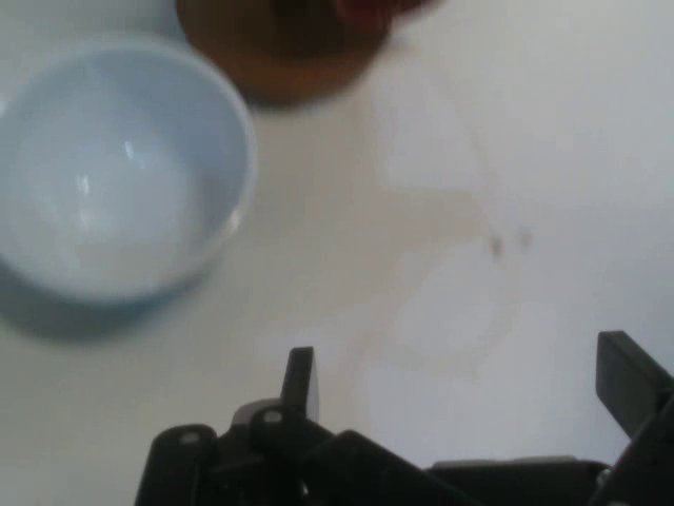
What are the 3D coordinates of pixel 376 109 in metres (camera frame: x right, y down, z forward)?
(0.026, -0.098, 0.436)

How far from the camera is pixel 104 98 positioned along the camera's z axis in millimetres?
376

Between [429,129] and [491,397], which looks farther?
[429,129]

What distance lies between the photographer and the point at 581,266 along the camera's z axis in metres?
0.409

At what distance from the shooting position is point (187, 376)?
0.367 meters

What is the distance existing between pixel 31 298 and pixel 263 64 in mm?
204

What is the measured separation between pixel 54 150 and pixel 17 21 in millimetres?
130

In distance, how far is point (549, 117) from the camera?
444 mm

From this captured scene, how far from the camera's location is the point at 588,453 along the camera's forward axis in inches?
14.57

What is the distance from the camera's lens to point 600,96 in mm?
453

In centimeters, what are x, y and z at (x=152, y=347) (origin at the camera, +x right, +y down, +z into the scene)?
(-10.8, 5.5, 37.1)

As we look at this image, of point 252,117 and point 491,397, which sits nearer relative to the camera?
point 491,397

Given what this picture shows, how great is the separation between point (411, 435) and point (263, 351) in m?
0.098

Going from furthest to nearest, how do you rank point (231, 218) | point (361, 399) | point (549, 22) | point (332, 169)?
point (549, 22) → point (332, 169) → point (361, 399) → point (231, 218)

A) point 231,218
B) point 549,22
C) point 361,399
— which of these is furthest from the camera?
point 549,22

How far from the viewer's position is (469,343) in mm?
386

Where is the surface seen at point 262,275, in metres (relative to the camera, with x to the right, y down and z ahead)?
(-0.046, 0.015, 0.391)

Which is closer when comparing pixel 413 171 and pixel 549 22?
pixel 413 171

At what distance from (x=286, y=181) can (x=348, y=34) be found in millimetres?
109

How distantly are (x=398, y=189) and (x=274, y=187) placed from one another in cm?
8.1

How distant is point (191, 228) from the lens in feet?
1.291

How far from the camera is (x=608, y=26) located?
475mm

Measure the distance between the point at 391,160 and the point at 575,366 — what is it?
17.3 centimetres
